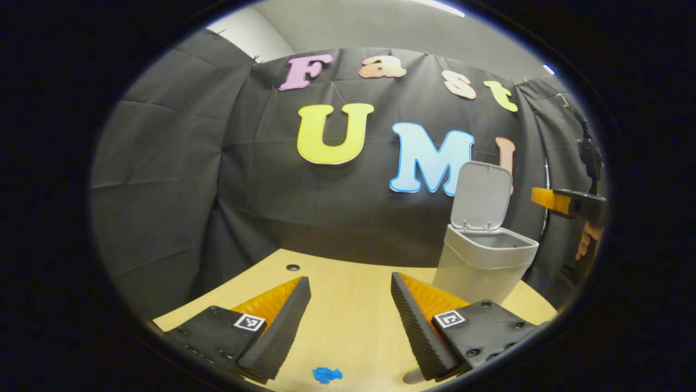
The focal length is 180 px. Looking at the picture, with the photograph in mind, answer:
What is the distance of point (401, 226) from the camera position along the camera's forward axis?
740 mm

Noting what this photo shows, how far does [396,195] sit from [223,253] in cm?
106.8

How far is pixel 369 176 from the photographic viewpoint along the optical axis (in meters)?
0.746

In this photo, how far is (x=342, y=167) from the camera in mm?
752

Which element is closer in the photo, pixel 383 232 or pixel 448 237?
pixel 448 237

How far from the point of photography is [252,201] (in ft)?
2.631

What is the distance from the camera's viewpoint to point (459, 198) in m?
0.449

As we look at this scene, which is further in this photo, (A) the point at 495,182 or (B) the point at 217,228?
(B) the point at 217,228

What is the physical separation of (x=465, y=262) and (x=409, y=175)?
0.503 metres

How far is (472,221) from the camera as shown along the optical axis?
450 millimetres

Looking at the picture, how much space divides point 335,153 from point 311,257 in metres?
0.546

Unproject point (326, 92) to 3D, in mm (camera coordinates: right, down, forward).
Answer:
(-116, -657, 776)

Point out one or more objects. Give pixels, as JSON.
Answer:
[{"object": "small bright blue scrap", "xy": [326, 374]}]

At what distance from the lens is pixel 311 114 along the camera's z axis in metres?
0.755

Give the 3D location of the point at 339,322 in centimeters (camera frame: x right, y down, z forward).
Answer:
(-2.3, 36.8, 35.2)

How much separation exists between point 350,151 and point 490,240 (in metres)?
0.695

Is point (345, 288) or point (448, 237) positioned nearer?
point (448, 237)

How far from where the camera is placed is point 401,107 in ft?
2.439
